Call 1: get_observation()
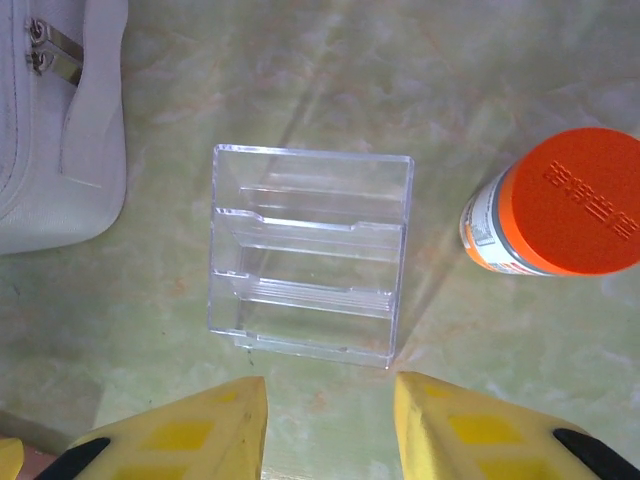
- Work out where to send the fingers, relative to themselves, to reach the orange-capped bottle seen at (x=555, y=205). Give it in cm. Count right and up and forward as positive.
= (7.8, 2.7, 5.7)
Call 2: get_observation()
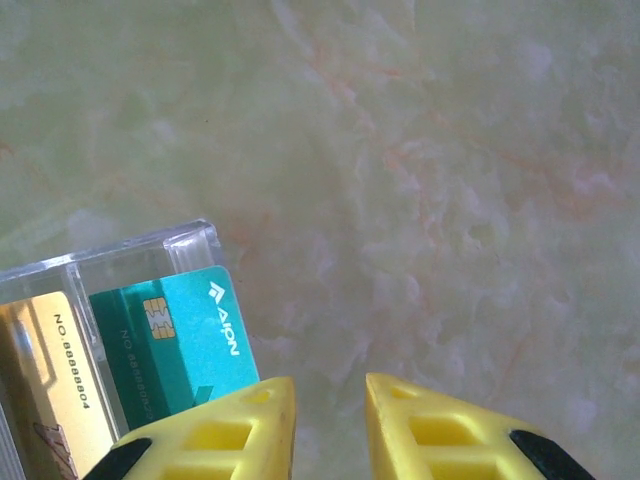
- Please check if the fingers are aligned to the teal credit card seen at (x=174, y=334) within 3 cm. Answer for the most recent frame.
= No.
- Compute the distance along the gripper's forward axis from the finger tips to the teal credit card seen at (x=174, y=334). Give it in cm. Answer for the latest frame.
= 1.1
